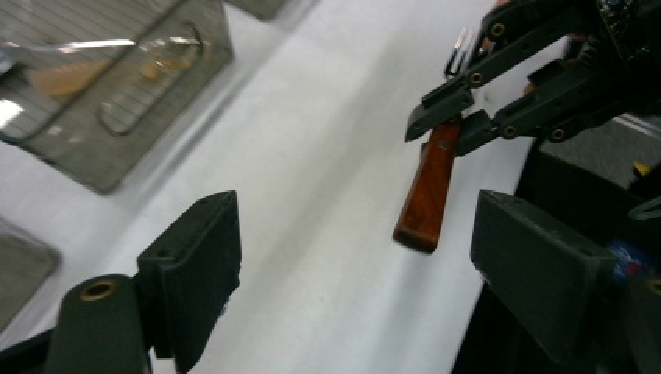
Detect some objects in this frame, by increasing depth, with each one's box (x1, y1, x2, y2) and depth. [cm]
- gray tray: [0, 0, 232, 192]; 18.1 cm
- gray tray: [0, 220, 59, 332]; 18.4 cm

